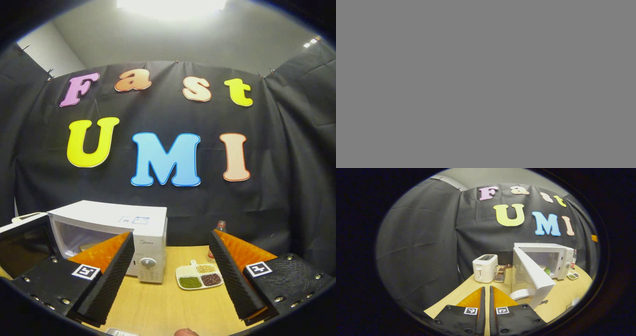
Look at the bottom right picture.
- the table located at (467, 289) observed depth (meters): 0.414
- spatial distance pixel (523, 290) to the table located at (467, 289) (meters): 0.395
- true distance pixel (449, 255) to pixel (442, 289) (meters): 0.455
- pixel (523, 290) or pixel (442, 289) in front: pixel (523, 290)
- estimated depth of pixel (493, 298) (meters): 0.099
